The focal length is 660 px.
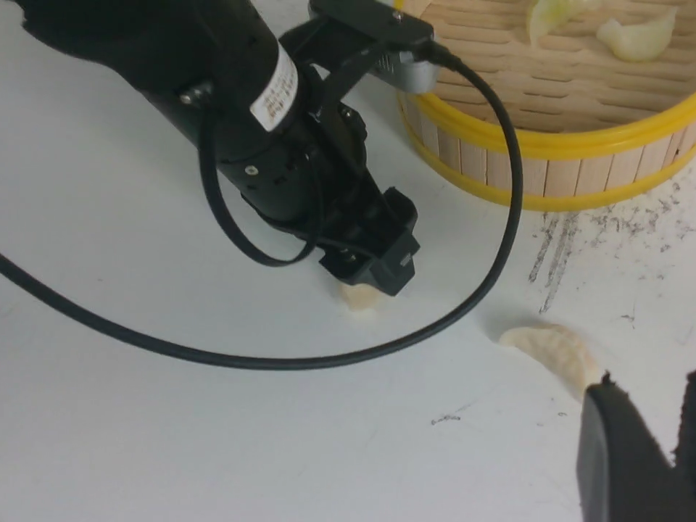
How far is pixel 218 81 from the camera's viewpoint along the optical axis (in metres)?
0.255

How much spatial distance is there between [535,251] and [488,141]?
3.01 inches

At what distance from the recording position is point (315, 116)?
0.954 feet

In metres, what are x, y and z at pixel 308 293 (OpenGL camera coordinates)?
(-0.025, -0.021, -0.423)

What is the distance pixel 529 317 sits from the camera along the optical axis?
384mm

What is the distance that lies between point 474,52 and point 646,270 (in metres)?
0.191

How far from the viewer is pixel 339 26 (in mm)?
314

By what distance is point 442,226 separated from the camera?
428 mm

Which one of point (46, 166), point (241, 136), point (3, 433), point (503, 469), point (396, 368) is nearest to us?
point (241, 136)

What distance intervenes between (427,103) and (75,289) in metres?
0.267

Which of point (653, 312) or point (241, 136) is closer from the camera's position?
point (241, 136)

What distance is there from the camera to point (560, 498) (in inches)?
13.08

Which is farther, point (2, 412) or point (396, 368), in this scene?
point (2, 412)

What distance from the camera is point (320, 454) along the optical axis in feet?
1.213

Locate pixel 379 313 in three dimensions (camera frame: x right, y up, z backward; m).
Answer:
(0.020, -0.033, -0.406)

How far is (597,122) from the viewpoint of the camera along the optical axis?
40.9cm

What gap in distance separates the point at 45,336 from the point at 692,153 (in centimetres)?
43.5

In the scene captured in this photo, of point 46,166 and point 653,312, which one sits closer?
point 653,312

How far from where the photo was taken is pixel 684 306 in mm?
368

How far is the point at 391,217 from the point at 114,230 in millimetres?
244

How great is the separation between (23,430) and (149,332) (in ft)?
0.303

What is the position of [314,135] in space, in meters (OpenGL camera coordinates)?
(-0.015, 0.056, -0.299)

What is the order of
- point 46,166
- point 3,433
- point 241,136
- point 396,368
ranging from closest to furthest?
point 241,136 < point 396,368 < point 3,433 < point 46,166
